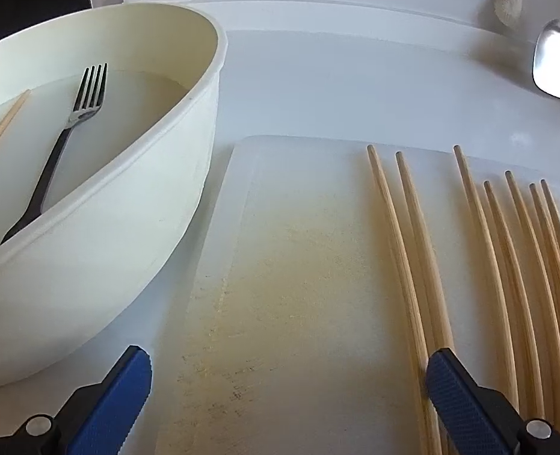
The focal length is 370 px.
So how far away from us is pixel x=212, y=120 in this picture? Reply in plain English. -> From the lens, pixel x=212, y=120 is about 15.3 cm away.
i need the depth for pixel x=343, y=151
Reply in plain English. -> In this image, the depth of pixel x=343, y=151 is roughly 20.6 cm.
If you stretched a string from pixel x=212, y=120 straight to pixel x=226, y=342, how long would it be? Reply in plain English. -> distance from pixel x=212, y=120 to pixel x=226, y=342 is roughly 9.1 cm
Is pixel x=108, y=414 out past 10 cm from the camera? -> No.
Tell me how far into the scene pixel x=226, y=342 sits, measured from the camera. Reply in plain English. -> Pixel x=226, y=342 sits 12.9 cm from the camera.
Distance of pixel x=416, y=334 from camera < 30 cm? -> Yes.
